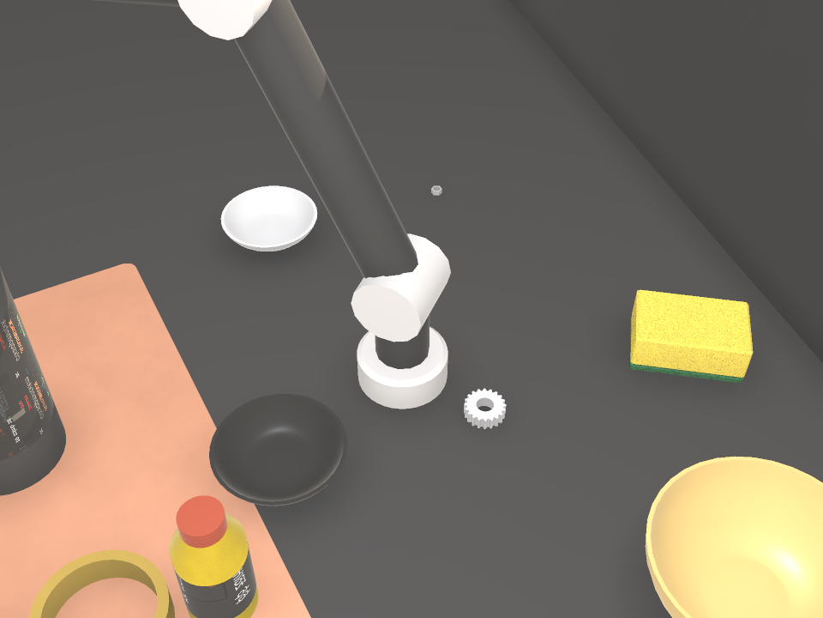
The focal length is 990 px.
The gear near <481, 415> is at a depth of 79.5 cm.
The bowl near <278, 449> is at a depth of 77.9 cm.
The spot at pixel <63, 465> is at a depth of 77.3 cm.
The sponge near <690, 336> is at a depth of 81.8 cm.
The spot at pixel <690, 576> is at a depth of 69.9 cm.
The spot at pixel <218, 227> is at a depth of 97.5 cm.
The distance from the camera to the spot at pixel <688, 253> comes out to 94.8 cm.
